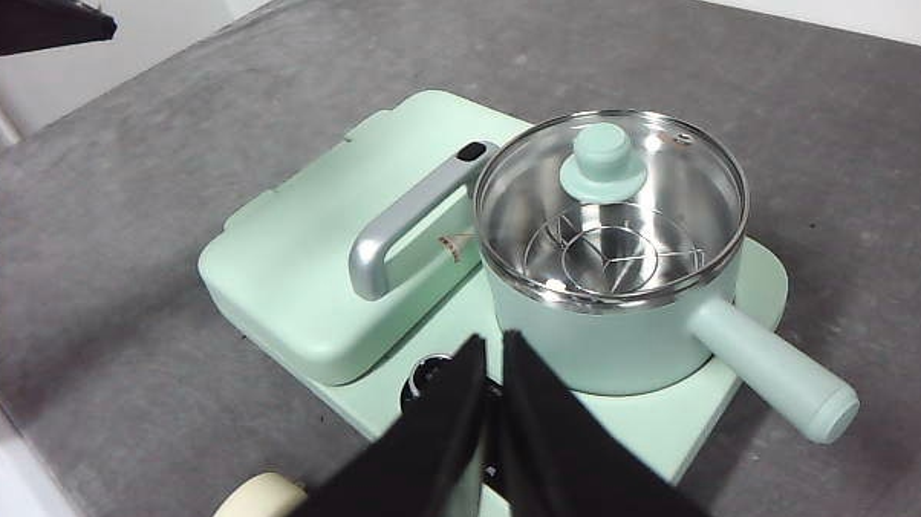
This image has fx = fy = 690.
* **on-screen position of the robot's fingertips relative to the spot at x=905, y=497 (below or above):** above
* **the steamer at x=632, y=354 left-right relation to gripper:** right
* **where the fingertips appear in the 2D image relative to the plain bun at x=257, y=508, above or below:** above
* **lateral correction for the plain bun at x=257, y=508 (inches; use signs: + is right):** -5
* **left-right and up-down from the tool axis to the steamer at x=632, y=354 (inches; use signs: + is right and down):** (3, 6)
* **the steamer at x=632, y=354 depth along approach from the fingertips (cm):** 21
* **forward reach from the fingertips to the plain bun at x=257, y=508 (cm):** 20
